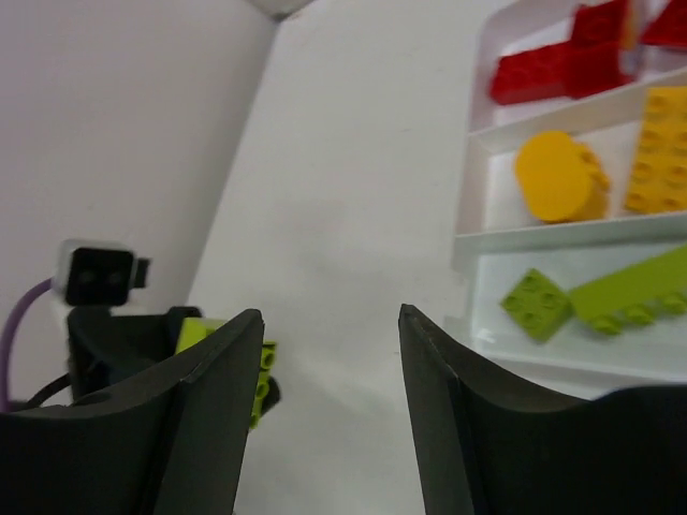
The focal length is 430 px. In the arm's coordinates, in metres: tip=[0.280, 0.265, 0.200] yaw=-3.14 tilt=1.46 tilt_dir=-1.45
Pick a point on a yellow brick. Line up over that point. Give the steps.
Yellow brick: at (657, 190)
Going straight down, the gripper lands at: (550, 392)
Gap right in the image ≈ 0.092 m
Gap up in the image ≈ 0.079 m
Image right, in the arm's axes = (cos(yaw), sin(yaw)) = (cos(-3.14), sin(-3.14)) = (-1.000, -0.002)
Image up, in the arm's axes = (-sin(yaw), cos(yaw)) = (0.002, -1.000)
Move = gap right · image right + gap up · image up = 0.092 · (-1.000, -0.002) + 0.079 · (0.002, -1.000) = (-0.092, -0.079) m
Target = tip + move = (0.280, 0.265) + (-0.092, -0.079) = (0.188, 0.186) m
Distance to move = √((-0.092)² + (-0.079)²) = 0.121 m
Already lined up (within 0.02 m)? 0.121 ≥ 0.02, so no
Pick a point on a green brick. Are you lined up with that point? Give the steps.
Green brick: at (538, 305)
Going straight down, the gripper lands at: (550, 392)
Gap right in the image ≈ 0.016 m (measured in the arm's xy plane; from this camera angle, the point appears left of the landing spot)
Gap up in the image ≈ 0.044 m
Image right, in the arm's axes = (cos(yaw), sin(yaw)) = (cos(-3.14), sin(-3.14)) = (-1.000, -0.002)
Image up, in the arm's axes = (-sin(yaw), cos(yaw)) = (0.002, -1.000)
Move = gap right · image right + gap up · image up = 0.016 · (-1.000, -0.002) + 0.044 · (0.002, -1.000) = (-0.016, -0.044) m
Target = tip + move = (0.280, 0.265) + (-0.016, -0.044) = (0.264, 0.221) m
Distance to move = √((-0.016)² + (-0.044)²) = 0.047 m
Lined up (within 0.02 m)? 0.047 ≥ 0.02, so no
